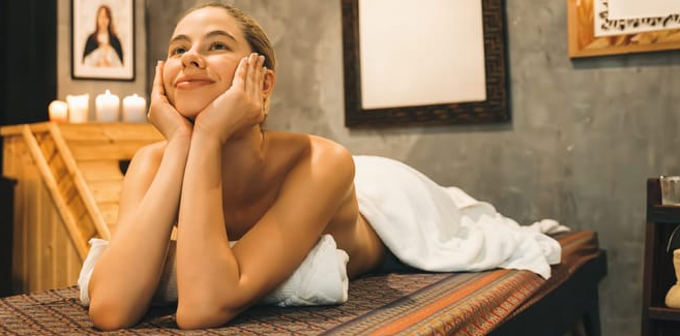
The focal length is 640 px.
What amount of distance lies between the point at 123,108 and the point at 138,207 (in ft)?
6.84

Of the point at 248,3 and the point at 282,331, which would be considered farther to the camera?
the point at 248,3

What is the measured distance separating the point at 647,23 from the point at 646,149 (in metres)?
0.50

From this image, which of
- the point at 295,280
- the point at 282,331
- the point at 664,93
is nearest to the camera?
the point at 282,331

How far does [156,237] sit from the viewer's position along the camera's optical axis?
1.24 m

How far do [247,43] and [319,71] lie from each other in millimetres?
1937

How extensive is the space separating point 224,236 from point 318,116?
210 cm

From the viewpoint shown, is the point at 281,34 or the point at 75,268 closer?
the point at 75,268

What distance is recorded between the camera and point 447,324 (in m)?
1.24

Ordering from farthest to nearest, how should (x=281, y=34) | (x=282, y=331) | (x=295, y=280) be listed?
(x=281, y=34) → (x=295, y=280) → (x=282, y=331)

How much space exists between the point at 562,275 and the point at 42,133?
2311 mm

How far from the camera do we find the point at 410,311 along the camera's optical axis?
1314 millimetres

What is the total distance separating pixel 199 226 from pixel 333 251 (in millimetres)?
317

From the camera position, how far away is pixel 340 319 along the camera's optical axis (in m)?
1.23

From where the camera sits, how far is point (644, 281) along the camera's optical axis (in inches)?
81.9

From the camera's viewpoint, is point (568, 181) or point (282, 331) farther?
point (568, 181)

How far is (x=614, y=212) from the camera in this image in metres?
2.63

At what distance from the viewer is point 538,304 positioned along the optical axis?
1.77 m

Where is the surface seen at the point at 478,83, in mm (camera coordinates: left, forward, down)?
(-619, 2878, -379)

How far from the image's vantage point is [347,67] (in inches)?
125

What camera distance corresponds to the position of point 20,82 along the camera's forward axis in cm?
341

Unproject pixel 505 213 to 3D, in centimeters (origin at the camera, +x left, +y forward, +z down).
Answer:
(-73, 283, 20)

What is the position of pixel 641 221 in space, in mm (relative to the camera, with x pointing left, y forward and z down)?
(-1206, 2585, 215)
